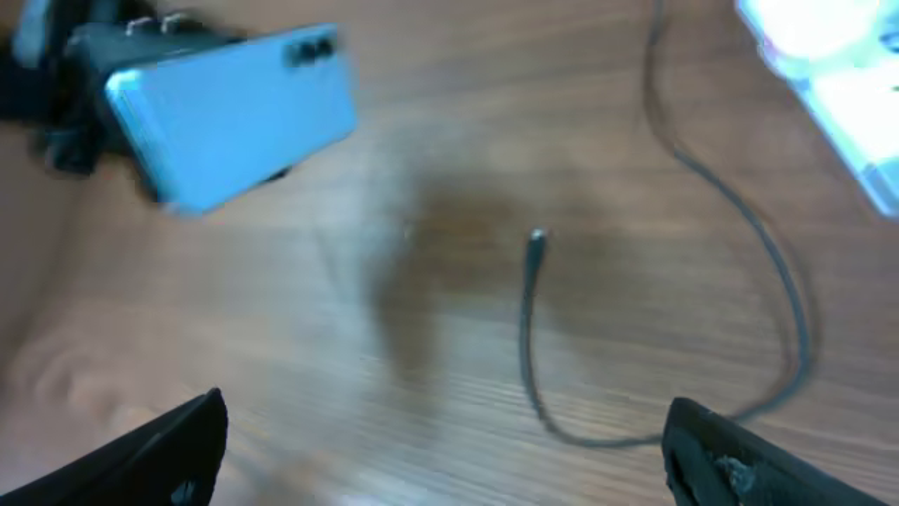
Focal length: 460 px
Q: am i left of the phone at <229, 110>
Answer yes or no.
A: no
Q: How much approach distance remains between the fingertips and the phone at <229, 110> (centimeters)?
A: 16.9
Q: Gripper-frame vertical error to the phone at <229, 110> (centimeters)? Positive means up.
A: 4.1
